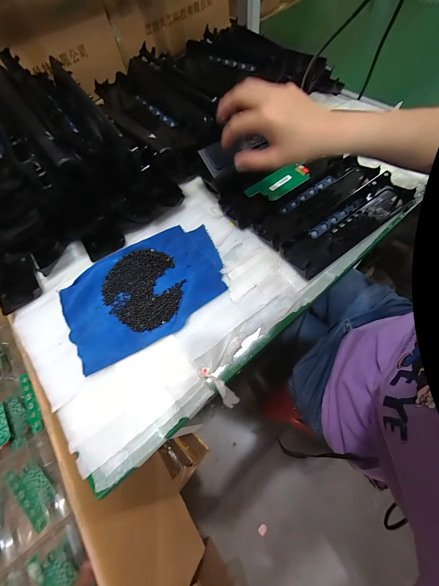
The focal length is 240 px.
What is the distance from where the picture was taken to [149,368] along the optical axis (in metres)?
0.319

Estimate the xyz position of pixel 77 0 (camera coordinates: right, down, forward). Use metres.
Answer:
(-0.426, -0.878, 0.728)

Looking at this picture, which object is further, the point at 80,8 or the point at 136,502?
the point at 80,8

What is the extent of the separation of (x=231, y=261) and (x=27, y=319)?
0.320 metres

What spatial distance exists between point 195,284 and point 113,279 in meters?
0.133

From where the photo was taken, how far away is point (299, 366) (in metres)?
0.477

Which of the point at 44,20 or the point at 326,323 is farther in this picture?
the point at 44,20

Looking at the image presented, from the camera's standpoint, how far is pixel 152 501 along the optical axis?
400 mm

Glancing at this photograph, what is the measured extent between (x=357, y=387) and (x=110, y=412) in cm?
35.5

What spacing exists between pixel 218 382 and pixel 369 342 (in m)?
0.255

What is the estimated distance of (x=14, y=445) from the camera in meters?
0.507

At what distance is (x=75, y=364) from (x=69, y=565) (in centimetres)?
38.6

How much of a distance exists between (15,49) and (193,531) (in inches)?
50.58

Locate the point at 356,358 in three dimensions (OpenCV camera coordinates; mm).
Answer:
(220, 106, 390)

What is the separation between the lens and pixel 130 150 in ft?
1.197

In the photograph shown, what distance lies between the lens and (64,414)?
304mm

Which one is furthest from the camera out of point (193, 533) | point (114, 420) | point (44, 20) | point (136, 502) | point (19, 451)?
point (44, 20)

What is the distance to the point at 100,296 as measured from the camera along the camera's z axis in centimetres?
37.4

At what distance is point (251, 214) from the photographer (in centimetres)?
41.2

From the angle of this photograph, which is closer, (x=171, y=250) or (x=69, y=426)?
(x=69, y=426)

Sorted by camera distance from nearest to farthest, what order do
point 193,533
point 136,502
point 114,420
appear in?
point 114,420 < point 136,502 < point 193,533

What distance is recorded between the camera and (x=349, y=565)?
773 mm

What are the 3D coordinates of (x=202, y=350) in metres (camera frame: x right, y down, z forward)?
(-0.024, 0.078, 0.329)
